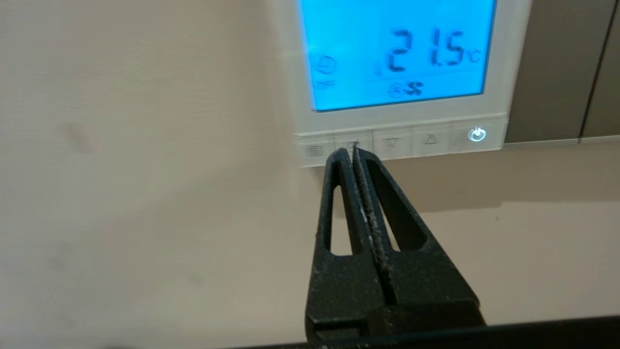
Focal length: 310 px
For this image, is the camera closer to the small square white control panel at pixel (401, 118) or not, when compared with point (277, 267)?
yes
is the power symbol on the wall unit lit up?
yes, it's lit
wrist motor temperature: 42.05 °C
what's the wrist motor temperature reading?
the wrist motor is at 42.05 °c.
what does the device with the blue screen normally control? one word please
temperature
I'd like the distance from the camera to point (193, 81). Write numbers in words.
thirteen centimetres
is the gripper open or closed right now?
the gripper is closed, with its two fingertips together.
